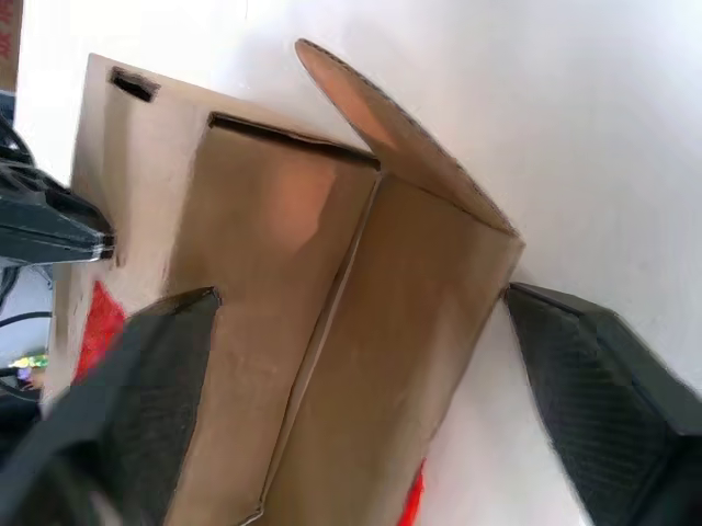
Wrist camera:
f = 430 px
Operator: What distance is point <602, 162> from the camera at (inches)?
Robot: 3.5 inches.
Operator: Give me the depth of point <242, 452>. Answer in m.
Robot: 0.133 meters.
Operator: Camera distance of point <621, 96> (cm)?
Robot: 8.6 centimeters.
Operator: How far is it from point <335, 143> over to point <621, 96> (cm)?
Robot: 6.2 centimeters.
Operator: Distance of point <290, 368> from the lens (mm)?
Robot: 133 millimeters.
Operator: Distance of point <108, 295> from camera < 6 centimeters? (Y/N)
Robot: N.
